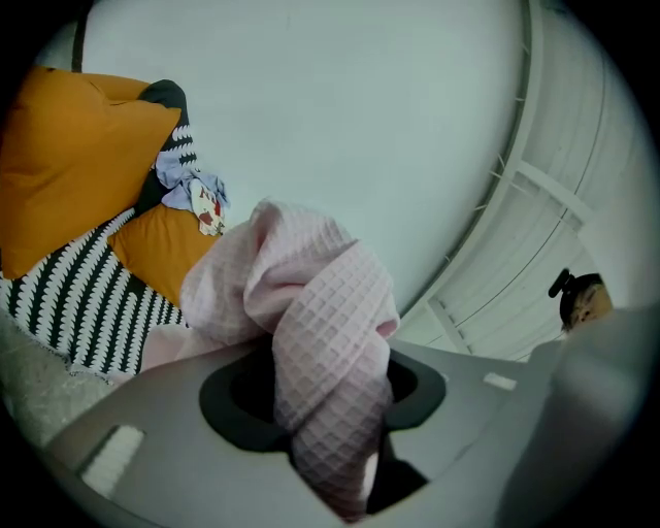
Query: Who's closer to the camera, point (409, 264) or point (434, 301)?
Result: Point (409, 264) is closer.
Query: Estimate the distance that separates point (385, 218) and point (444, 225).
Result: About 2.2 feet apart.
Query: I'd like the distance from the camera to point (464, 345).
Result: Its depth is about 4.7 feet.
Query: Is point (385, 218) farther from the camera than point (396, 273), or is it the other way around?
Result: That would be point (396, 273).
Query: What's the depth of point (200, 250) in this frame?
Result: It's roughly 1.6 feet from the lens.
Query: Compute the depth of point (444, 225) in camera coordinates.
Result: I'd say 3.7 feet.
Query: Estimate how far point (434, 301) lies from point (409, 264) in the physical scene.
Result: They're about 3.5 feet apart.
